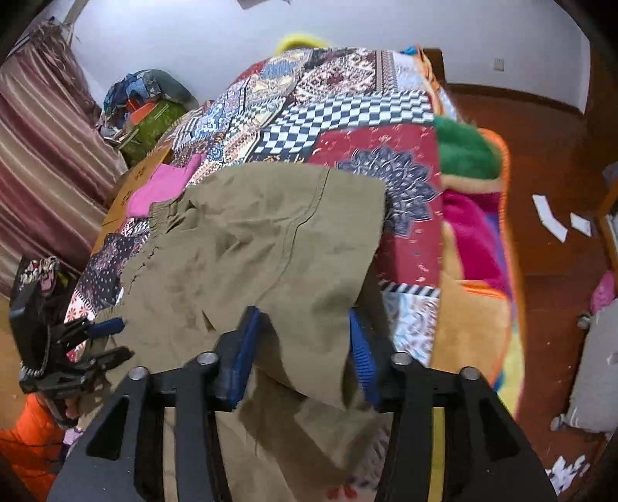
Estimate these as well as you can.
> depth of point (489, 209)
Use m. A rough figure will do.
0.23 meters
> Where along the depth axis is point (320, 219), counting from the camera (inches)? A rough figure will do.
7 inches
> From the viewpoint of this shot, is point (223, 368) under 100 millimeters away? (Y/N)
Y
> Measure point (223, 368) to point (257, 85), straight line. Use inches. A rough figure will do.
26 inches
